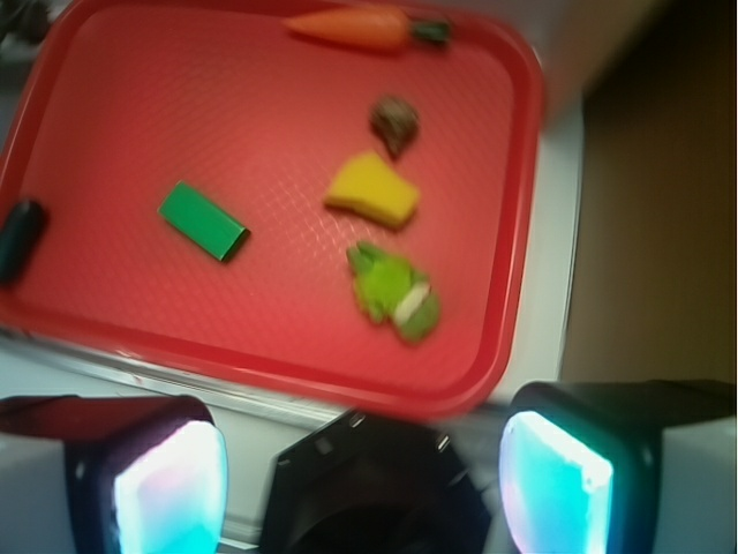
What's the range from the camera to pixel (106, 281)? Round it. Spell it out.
Twenty-eight centimetres
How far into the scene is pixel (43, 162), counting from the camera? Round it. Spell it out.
Twenty-nine centimetres
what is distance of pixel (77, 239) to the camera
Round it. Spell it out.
Twenty-nine centimetres
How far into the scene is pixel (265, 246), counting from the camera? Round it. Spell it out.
Twenty-nine centimetres
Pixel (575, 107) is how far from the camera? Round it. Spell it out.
Thirty centimetres
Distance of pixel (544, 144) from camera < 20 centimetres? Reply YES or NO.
NO
